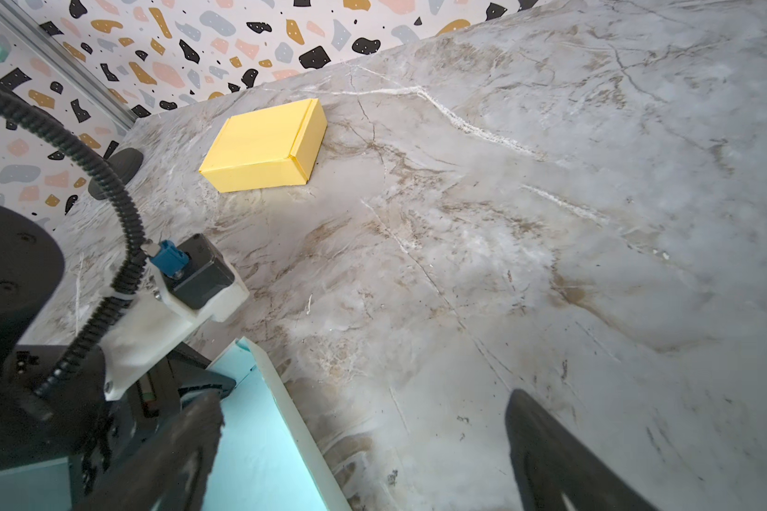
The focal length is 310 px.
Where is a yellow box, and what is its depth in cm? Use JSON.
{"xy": [267, 147], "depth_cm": 38.7}
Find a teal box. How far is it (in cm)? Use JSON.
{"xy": [257, 436], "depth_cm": 24.9}
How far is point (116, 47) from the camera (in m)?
0.62
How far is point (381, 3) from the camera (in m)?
0.47
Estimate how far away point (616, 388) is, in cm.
18.8
